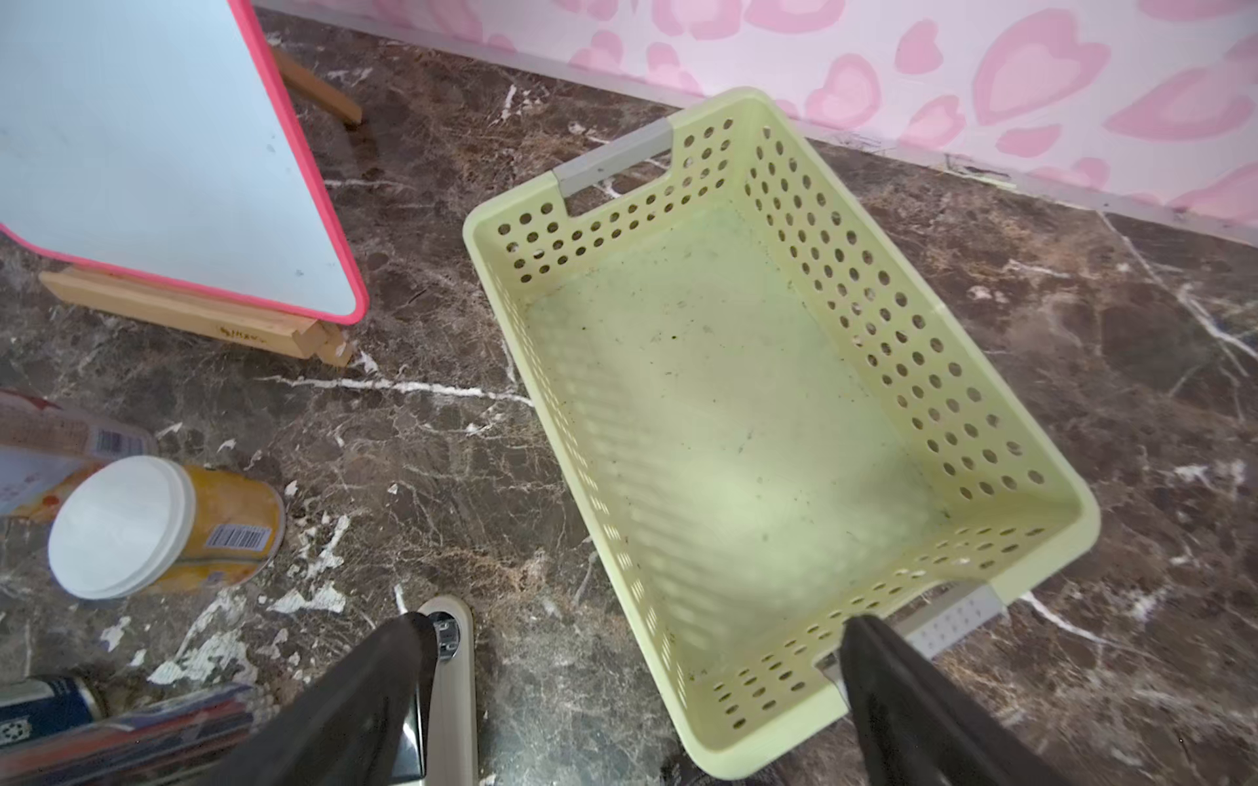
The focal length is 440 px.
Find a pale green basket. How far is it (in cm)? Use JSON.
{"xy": [806, 460], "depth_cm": 29.1}
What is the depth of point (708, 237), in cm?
34.7
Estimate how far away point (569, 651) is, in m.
0.263
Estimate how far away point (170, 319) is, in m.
0.286
